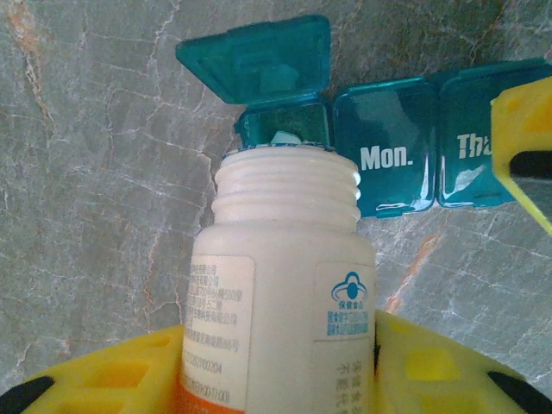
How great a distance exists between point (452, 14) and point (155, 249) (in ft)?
0.459

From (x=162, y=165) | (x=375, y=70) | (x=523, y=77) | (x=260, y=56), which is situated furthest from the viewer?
(x=162, y=165)

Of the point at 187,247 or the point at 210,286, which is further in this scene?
the point at 187,247

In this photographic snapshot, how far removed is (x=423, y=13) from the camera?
0.334ft

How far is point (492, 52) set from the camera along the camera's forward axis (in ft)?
0.343

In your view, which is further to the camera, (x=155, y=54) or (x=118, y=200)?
(x=118, y=200)

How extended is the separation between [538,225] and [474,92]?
2.83 inches

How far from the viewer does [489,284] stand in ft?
0.464

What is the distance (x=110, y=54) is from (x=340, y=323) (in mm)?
114

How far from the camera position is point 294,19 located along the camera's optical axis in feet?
0.191

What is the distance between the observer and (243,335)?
0.060 metres

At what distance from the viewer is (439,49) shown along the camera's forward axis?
0.105 meters

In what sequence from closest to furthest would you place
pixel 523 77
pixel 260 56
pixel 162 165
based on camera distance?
pixel 260 56 → pixel 523 77 → pixel 162 165

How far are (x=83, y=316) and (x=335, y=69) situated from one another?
16.9cm

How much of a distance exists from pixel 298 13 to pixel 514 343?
0.167 metres

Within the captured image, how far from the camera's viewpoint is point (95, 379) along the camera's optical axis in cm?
6.4

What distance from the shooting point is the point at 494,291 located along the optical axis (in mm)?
143

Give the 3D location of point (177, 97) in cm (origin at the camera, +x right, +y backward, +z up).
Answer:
(-3.4, -12.0, 3.9)

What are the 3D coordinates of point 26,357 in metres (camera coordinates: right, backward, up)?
(-0.141, -0.193, -0.086)

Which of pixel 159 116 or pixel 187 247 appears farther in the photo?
pixel 187 247

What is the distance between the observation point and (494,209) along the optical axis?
12.7cm

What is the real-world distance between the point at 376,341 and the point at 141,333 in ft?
0.462

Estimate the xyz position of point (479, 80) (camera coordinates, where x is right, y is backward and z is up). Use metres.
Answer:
(0.054, -0.088, 0.033)
